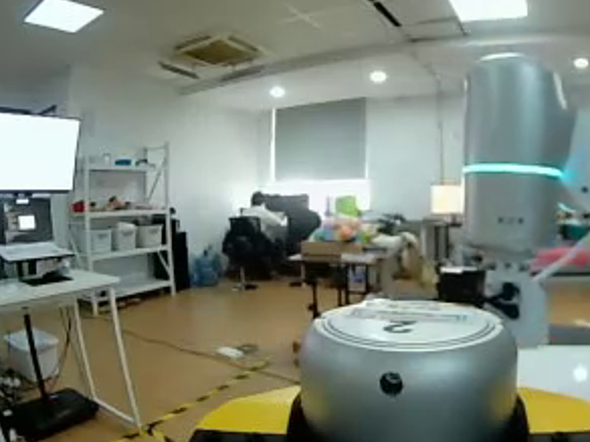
the spot at (251, 97) distance from viewpoint (m): 5.51
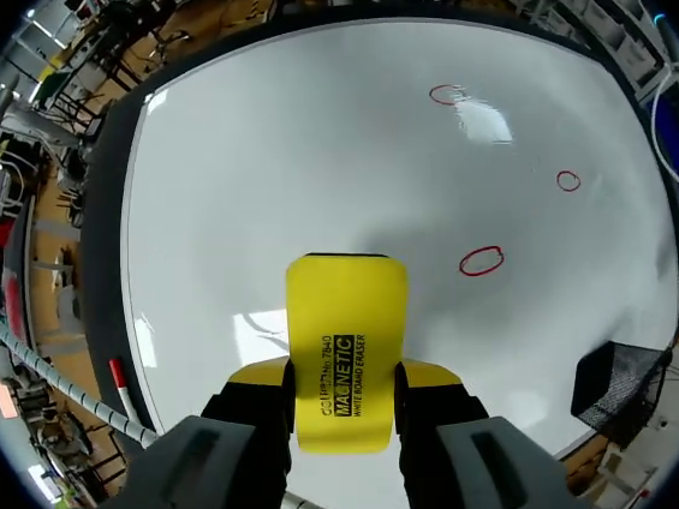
the red circles near (482, 262) distance from viewpoint (m): 0.18
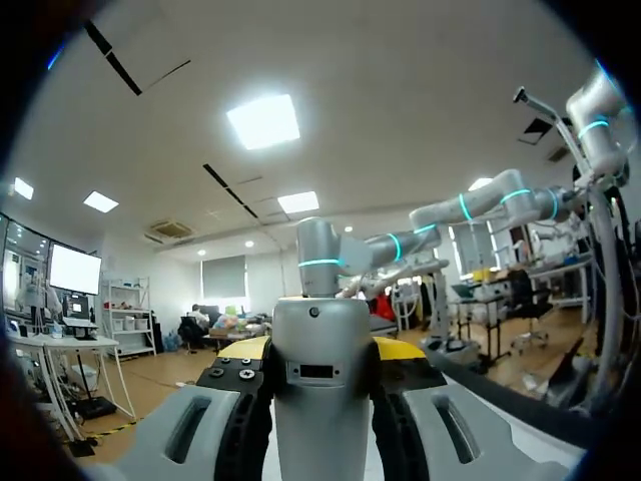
the probe near (321, 385) distance from viewpoint (m): 0.08
